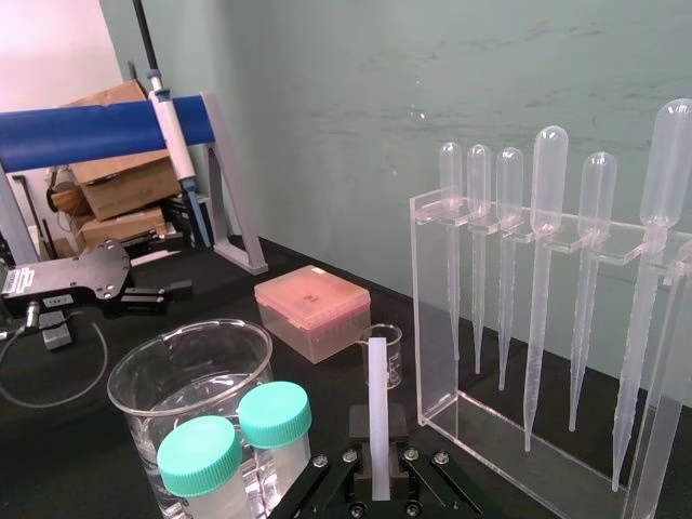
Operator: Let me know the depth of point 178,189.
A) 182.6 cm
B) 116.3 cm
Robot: A
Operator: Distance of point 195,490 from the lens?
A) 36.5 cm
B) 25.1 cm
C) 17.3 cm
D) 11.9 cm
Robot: C
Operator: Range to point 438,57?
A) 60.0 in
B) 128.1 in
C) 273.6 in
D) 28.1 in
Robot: D
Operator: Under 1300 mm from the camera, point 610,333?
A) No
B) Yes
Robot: B
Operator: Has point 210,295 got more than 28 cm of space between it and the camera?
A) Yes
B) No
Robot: A
